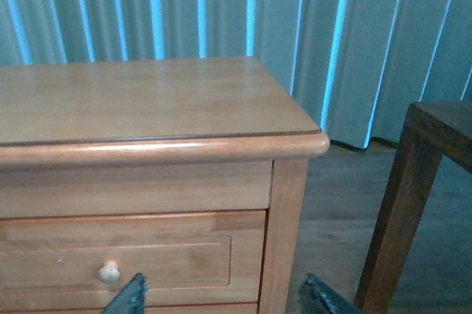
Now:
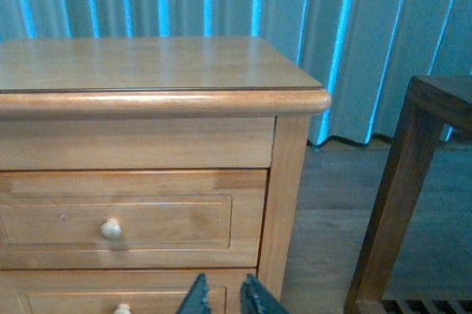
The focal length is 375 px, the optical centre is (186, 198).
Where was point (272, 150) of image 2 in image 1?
[270, 192]
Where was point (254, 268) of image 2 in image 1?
[256, 303]
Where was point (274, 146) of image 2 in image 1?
[272, 188]
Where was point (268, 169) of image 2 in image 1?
[267, 210]
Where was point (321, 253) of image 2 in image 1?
[322, 267]
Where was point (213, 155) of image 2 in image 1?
[210, 198]
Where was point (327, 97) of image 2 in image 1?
[324, 141]
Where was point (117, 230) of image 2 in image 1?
[115, 272]
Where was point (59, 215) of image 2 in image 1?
[56, 259]
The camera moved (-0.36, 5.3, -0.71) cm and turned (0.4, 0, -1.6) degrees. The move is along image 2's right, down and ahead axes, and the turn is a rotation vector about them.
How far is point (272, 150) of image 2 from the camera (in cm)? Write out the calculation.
Match in image 1: (270, 192)
Lens distortion: small
Corrected for the turn = (270, 192) rotated by (-0.4, 0, 1.6) degrees = (270, 197)
Disparity in y = 197 - 150 = 47 px
Pixels from centre = 197 - 198 = -1 px
Depth = (focal length * move down - pixels from centre * move ahead) / disparity = (375 * 5.3 - (-1) * (-0.71)) / 47 = (1987.5 - 0.71) / 47 = 1986.79 / 47 = 42.3 cm
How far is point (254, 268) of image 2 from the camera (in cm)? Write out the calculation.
Match in image 1: (256, 303)
Lens distortion: small
Corrected for the turn = (256, 303) rotated by (-0.4, 0, 1.6) degrees = (253, 308)
Disparity in y = 308 - 268 = 40 px
Pixels from centre = 308 - 198 = 110 px
Depth = (focal length * move down - pixels from centre * move ahead) / disparity = (375 * 5.3 - 110 * (-0.71)) / 40 = (1987.5 - (-78.1)) / 40 = 2065.6 / 40 = 51.6 cm
